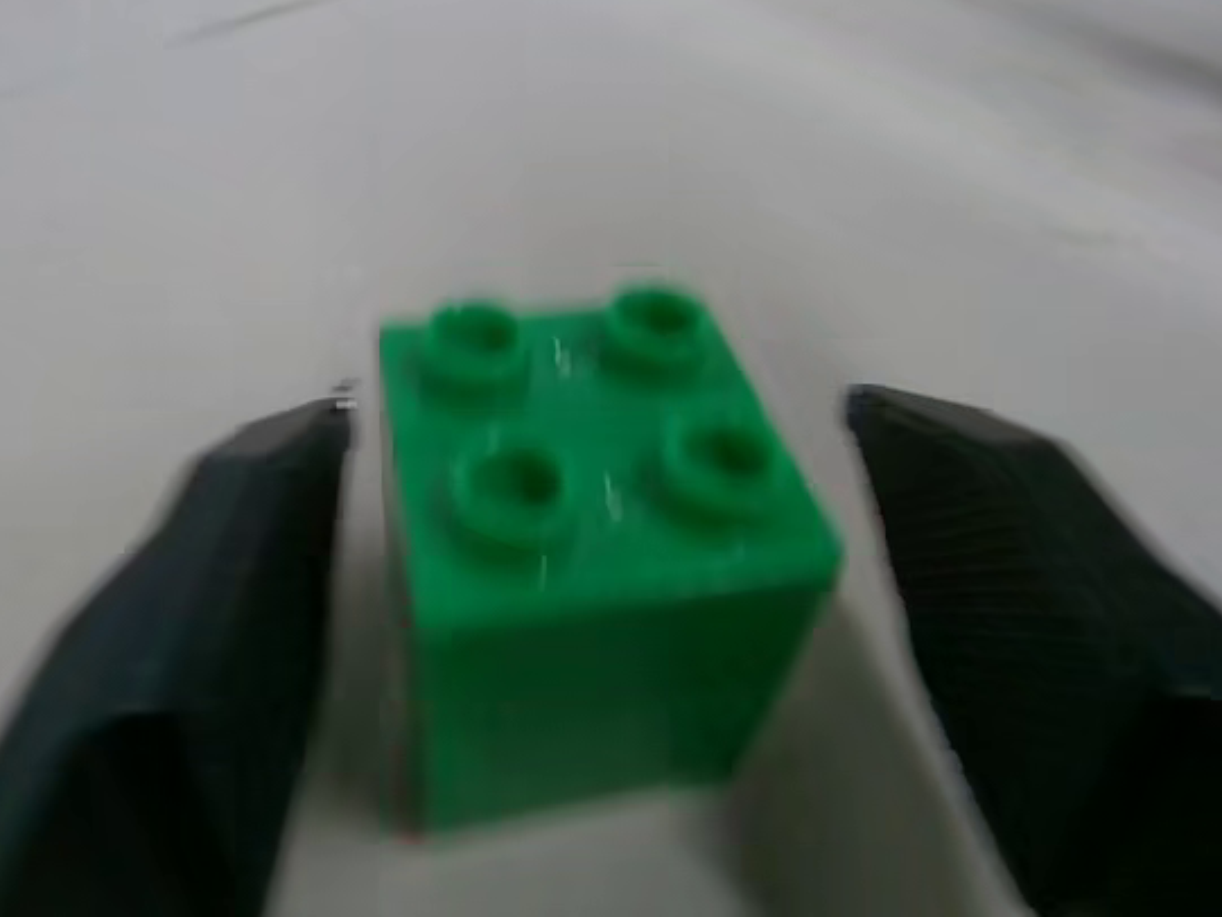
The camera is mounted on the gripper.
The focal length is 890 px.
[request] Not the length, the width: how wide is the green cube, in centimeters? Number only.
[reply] 3.4
